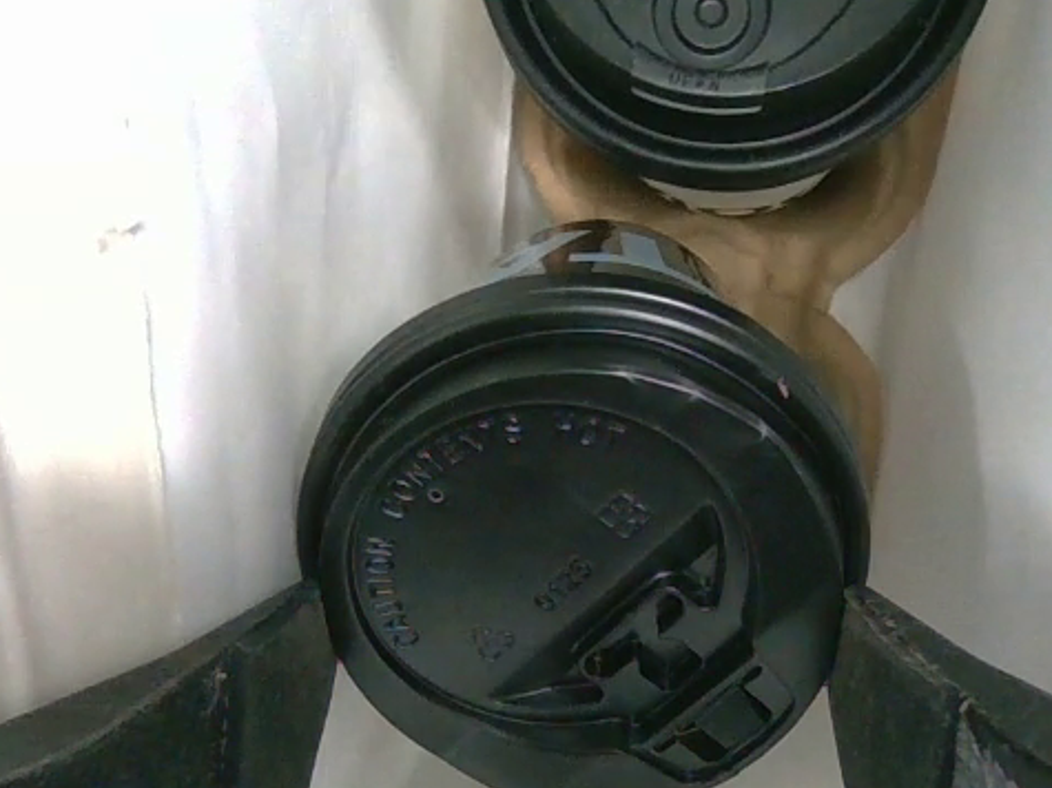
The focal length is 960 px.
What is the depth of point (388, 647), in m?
0.147
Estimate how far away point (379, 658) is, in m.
0.147
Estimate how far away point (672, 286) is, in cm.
13.3
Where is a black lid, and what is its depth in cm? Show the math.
Position in the image: (583, 503)
Opposite edges: (380, 345), (793, 720)
Size in pixels = √((793 - 380)² + (720 - 345)²) = 558 px
Actual size ≈ 8.3 cm
Depth = focal length · actual size / size in pixels = 960 · 8.3 / 558 = 14.3 cm
